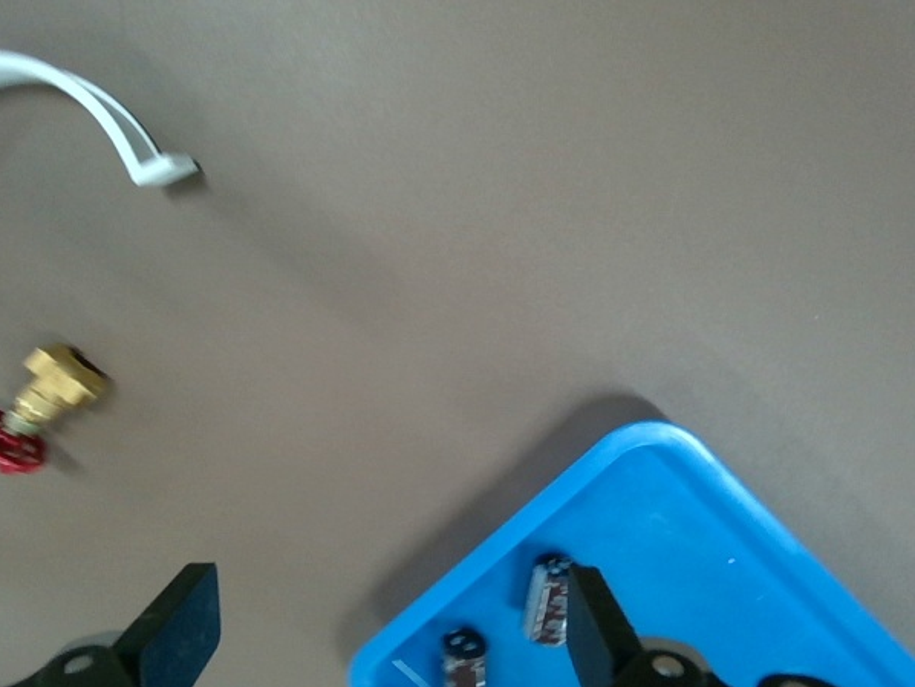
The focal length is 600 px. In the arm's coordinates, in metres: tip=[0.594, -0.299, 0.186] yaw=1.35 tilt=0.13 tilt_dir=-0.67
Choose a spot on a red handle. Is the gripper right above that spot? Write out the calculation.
Red handle: at (0, 444)
Where the gripper would land: (430, 413)
Gap right in the image ≈ -0.248 m
Gap up in the image ≈ -0.010 m
Image right, in the arm's axes = (cos(yaw), sin(yaw)) = (cos(1.35), sin(1.35)) = (0.219, 0.976)
Image up, in the arm's axes = (-sin(yaw), cos(yaw)) = (-0.976, 0.219)
Move = gap right × image right + gap up × image up = -0.248 × (0.219, 0.976) + (-0.010) × (-0.976, 0.219) = (-0.045, -0.244) m
Target = tip + move = (0.594, -0.299) + (-0.045, -0.244) = (0.549, -0.543) m
Distance to move = √((-0.045)² + (-0.244)²) = 0.248 m
Lined up (within 0.02 m)? 0.248 ≥ 0.02, so no
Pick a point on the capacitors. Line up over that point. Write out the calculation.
Capacitors: at (464, 681)
Where the gripper would land: (430, 413)
Gap right in the image ≈ 0.019 m
Gap up in the image ≈ -0.161 m
Image right, in the arm's axes = (cos(yaw), sin(yaw)) = (cos(1.35), sin(1.35)) = (0.219, 0.976)
Image up, in the arm's axes = (-sin(yaw), cos(yaw)) = (-0.976, 0.219)
Move = gap right × image right + gap up × image up = 0.019 × (0.219, 0.976) + (-0.161) × (-0.976, 0.219) = (0.161, -0.017) m
Target = tip + move = (0.594, -0.299) + (0.161, -0.017) = (0.755, -0.316) m
Distance to move = √(0.161² + (-0.017)²) = 0.162 m
Already lined up (within 0.02 m)? 0.162 ≥ 0.02, so no
